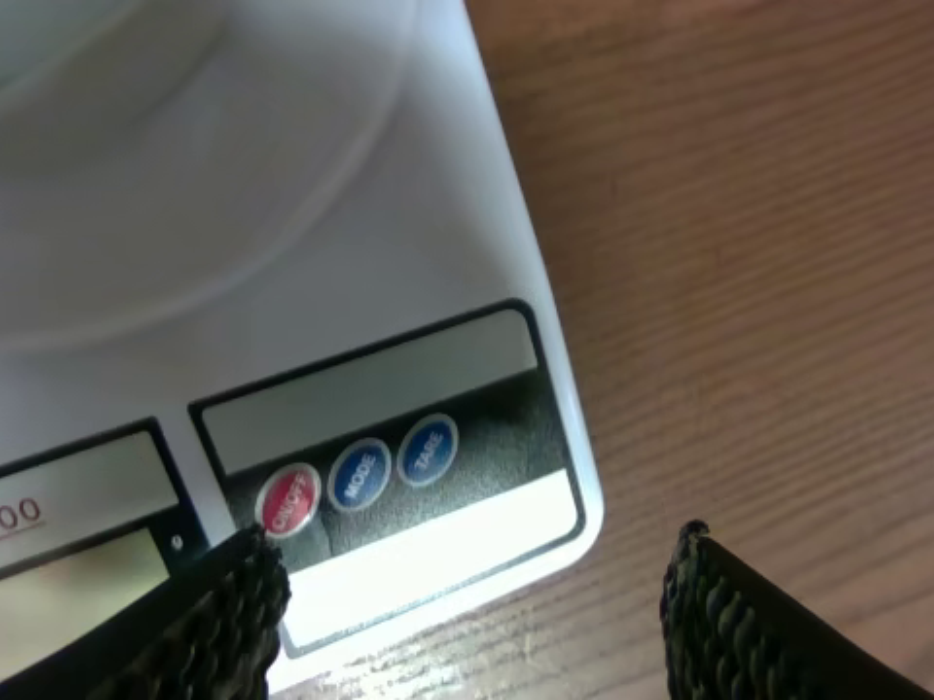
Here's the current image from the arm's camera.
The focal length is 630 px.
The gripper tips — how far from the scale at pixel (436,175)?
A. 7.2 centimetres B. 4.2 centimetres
A

